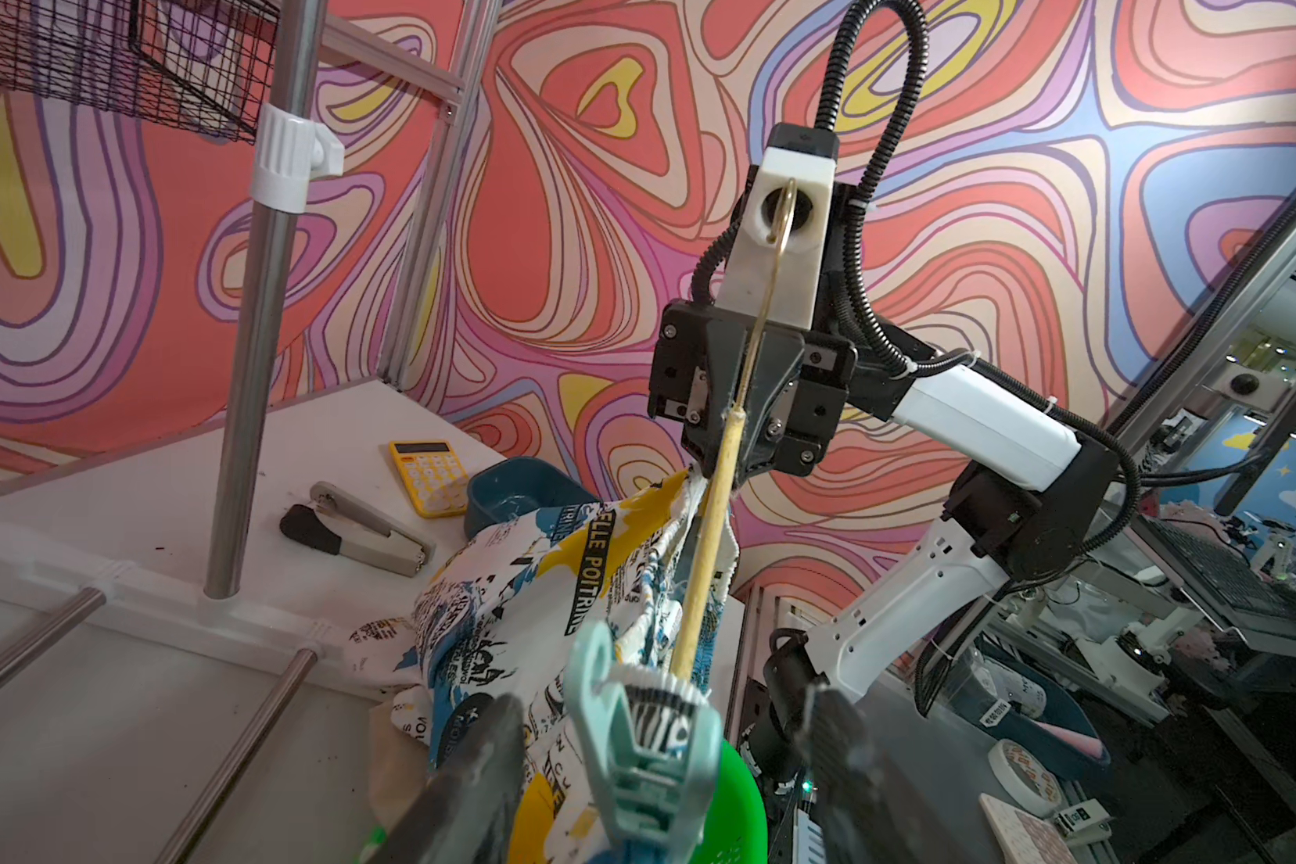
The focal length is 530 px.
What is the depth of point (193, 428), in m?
0.639
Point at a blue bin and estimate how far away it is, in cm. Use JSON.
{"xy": [519, 485], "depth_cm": 78.3}
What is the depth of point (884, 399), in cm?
36.7
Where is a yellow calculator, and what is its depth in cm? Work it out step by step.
Position in the image: (436, 478)
Edges: (405, 487), (460, 462)
Size in the image = √((460 - 405)² + (487 - 462)²) = 60 px
Actual size ≈ 8.3 cm
Depth = focal length × actual size / size in the image = 530 × 8.3 / 60 = 73.3 cm
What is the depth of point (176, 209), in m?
0.534
